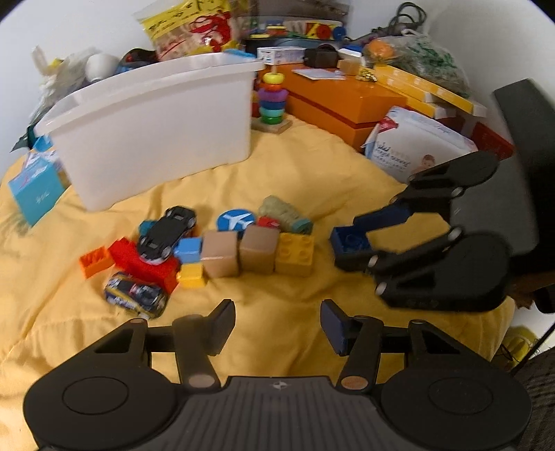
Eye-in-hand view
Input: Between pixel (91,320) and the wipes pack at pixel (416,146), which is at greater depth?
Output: the wipes pack at pixel (416,146)
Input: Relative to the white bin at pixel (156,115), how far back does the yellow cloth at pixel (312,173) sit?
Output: 0.087 metres
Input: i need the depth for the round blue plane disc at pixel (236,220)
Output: 0.245 metres
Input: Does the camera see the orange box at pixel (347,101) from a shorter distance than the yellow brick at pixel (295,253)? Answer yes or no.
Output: no
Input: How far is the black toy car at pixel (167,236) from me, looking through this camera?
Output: 0.199 metres
